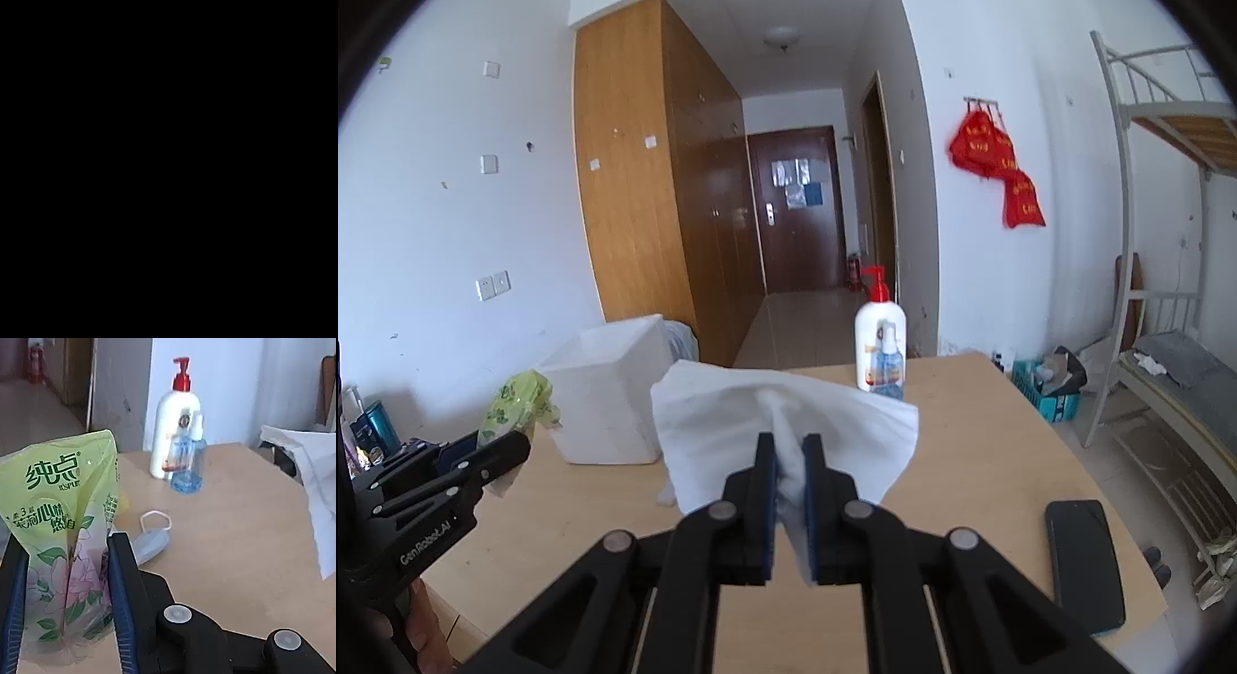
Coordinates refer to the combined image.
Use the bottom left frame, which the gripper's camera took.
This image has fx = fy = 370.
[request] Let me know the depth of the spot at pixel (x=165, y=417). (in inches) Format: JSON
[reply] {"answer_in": 21.7}
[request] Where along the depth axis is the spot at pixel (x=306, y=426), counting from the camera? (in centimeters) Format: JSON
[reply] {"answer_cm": 249.3}
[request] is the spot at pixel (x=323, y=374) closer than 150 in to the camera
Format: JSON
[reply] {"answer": true}
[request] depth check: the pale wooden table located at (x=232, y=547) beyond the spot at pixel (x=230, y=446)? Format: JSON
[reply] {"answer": false}
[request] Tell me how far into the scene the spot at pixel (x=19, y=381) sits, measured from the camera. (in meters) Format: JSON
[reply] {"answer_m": 3.660}
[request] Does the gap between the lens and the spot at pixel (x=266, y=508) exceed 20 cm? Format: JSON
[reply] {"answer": true}
